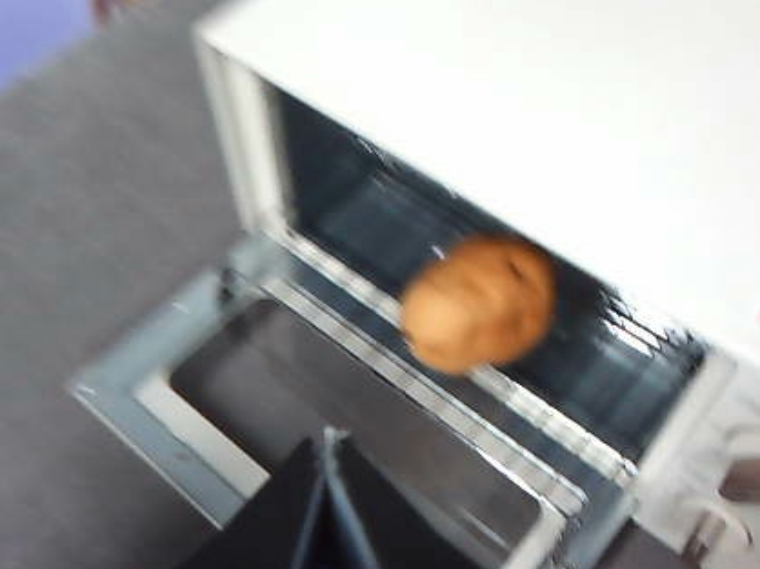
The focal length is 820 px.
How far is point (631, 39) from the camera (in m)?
0.399
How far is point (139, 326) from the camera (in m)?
0.570
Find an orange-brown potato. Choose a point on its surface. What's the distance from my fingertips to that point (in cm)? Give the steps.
Where the fingertips would meet: pixel (332, 455), depth: about 13.4 cm
Orange-brown potato: pixel (477, 308), depth: about 40.0 cm
Ahead = object depth - fingertip depth = 40.0 - 13.4 = 26.6 cm
Right of the fingertips: about 7.1 cm
Down from the fingertips: about -2.1 cm
Distance = sqrt(ahead^2 + right^2 + down^2) = sqrt(26.6^2 + 7.1^2 + (-2.1)^2) = 27.6 cm
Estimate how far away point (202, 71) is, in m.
0.711
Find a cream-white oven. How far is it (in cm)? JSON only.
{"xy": [473, 62], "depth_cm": 39.7}
